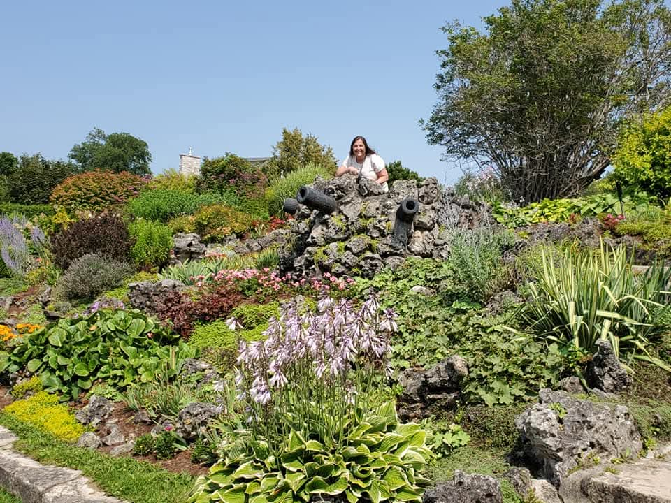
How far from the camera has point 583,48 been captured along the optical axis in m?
15.1

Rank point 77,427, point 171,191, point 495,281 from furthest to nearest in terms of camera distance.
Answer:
point 171,191
point 495,281
point 77,427

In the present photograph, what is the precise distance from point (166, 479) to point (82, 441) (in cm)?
136

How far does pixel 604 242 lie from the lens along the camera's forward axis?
7.86 m

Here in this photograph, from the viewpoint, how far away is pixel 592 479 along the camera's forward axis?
300 centimetres

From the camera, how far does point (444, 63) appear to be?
18.4 metres

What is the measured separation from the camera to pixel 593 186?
18281mm

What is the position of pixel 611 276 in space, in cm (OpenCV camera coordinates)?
(258, 24, 490)

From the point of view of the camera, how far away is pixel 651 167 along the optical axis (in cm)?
1082

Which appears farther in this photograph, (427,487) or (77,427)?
(77,427)

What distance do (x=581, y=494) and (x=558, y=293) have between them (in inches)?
89.4

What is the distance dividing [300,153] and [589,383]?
2351cm

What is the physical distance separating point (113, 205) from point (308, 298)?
51.8 feet

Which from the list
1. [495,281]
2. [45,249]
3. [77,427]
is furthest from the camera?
[45,249]

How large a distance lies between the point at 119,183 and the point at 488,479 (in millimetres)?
21756

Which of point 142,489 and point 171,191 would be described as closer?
point 142,489

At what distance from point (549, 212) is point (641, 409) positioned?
7495 mm

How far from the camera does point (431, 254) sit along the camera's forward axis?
27.7 ft

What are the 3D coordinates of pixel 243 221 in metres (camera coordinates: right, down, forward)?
(-2.53, -0.82, 14.43)

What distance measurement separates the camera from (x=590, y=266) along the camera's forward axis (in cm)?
492

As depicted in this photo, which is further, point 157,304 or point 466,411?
point 157,304

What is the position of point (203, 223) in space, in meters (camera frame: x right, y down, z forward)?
(-3.59, -0.75, 14.24)

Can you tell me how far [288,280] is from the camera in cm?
867
